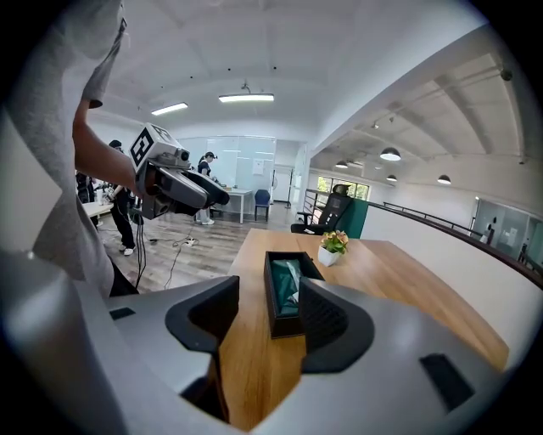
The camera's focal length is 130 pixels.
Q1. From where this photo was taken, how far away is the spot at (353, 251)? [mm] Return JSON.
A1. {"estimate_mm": 598}

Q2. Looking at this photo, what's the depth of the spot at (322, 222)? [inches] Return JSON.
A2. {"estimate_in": 75.9}

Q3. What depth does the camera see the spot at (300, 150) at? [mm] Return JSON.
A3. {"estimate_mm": 4011}

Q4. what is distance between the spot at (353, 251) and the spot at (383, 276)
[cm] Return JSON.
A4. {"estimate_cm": 21.0}

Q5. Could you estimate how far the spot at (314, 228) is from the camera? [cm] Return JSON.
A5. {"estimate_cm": 170.8}

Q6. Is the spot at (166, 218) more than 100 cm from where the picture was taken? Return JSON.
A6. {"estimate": true}

